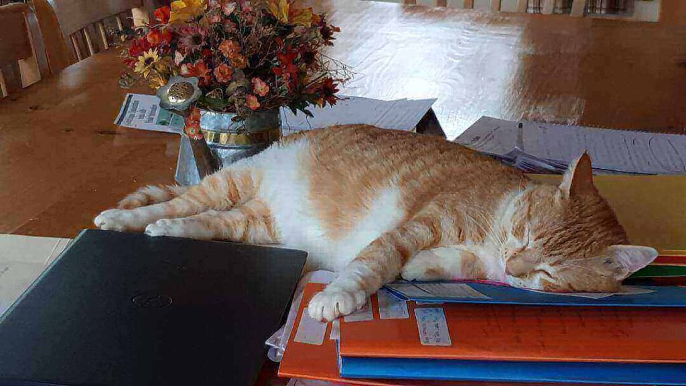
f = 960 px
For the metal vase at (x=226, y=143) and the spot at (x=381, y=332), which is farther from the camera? metal vase at (x=226, y=143)
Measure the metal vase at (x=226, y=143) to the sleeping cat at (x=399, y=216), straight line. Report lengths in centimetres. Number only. 19.2
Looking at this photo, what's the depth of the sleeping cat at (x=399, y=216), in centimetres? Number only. 96.6
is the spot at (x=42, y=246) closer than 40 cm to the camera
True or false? false
